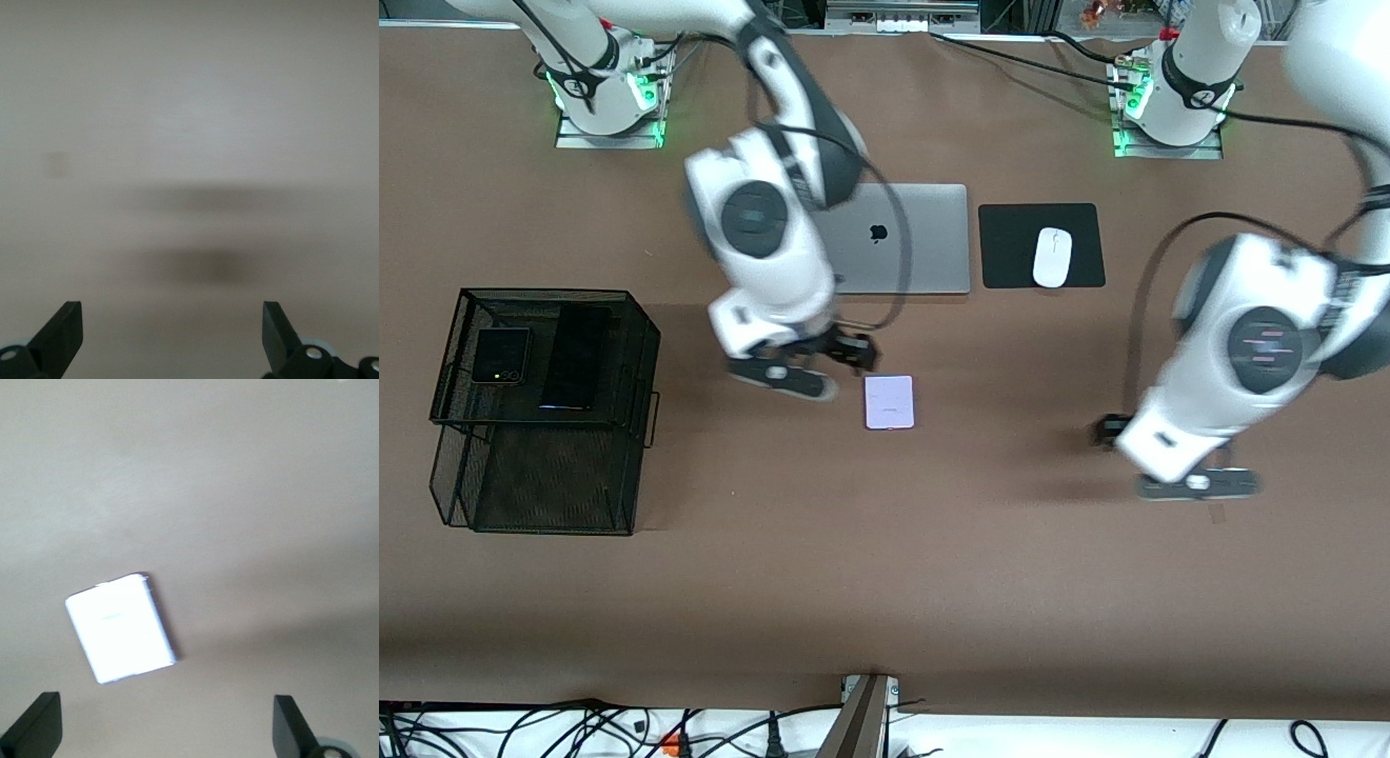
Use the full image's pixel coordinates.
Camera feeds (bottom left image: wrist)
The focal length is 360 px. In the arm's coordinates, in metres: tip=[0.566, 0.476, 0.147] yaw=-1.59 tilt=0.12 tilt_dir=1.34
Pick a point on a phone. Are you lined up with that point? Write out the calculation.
Phone: pixel (121, 629)
Where the gripper would land: (200, 623)
Error right in the image ≈ -0.073 m
Error up in the image ≈ -0.005 m
Image right, in the arm's axes = (cos(yaw), sin(yaw)) = (cos(-1.59), sin(-1.59)) = (-0.019, -1.000)
Image up, in the arm's axes = (-sin(yaw), cos(yaw)) = (1.000, -0.019)
Move = error right · image right + error up · image up = -0.073 · (-0.019, -1.000) + (-0.005) · (1.000, -0.019) = (-0.004, 0.073) m
Goal = tip + move = (0.566, 0.476) + (-0.004, 0.073) = (0.562, 0.549) m
Distance to move = √((-0.004)² + 0.073²) = 0.073 m
Lined up (within 0.02 m)? 0.073 ≥ 0.02, so no
